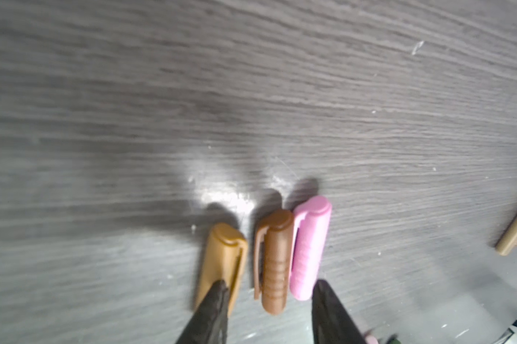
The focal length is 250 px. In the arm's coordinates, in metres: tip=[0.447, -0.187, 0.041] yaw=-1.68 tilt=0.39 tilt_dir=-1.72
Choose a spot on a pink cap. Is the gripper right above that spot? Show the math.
Pink cap: at (311, 214)
Going straight down, the gripper lands at: (249, 257)
Gap right in the picture: about 0.027 m
Gap up in the picture: about 0.018 m
Picture right, in the arm's axes = (cos(yaw), sin(yaw)) = (cos(-1.68), sin(-1.68)) = (-0.109, -0.994)
Picture up, in the arm's axes = (-sin(yaw), cos(yaw)) = (0.994, -0.109)
Move = gap right * picture right + gap up * picture up = 0.027 * (-0.109, -0.994) + 0.018 * (0.994, -0.109) = (0.015, -0.029) m
Goal = tip + move = (0.447, -0.187) + (0.015, -0.029) = (0.462, -0.216) m
Length of the move = sqrt(0.015^2 + (-0.029)^2) = 0.033 m
Lined up (within 0.02 m)? 0.033 >= 0.02, so no
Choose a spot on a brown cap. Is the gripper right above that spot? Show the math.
Brown cap: at (275, 227)
Going straight down, the gripper lands at: (249, 257)
Gap right in the picture: about 0.010 m
Gap up in the picture: about 0.016 m
Picture right, in the arm's axes = (cos(yaw), sin(yaw)) = (cos(-1.68), sin(-1.68)) = (-0.109, -0.994)
Picture up, in the arm's axes = (-sin(yaw), cos(yaw)) = (0.994, -0.109)
Move = gap right * picture right + gap up * picture up = 0.010 * (-0.109, -0.994) + 0.016 * (0.994, -0.109) = (0.015, -0.012) m
Goal = tip + move = (0.447, -0.187) + (0.015, -0.012) = (0.462, -0.199) m
Length of the move = sqrt(0.015^2 + (-0.012)^2) = 0.019 m
Lined up (within 0.02 m)? 0.019 < 0.02, so yes
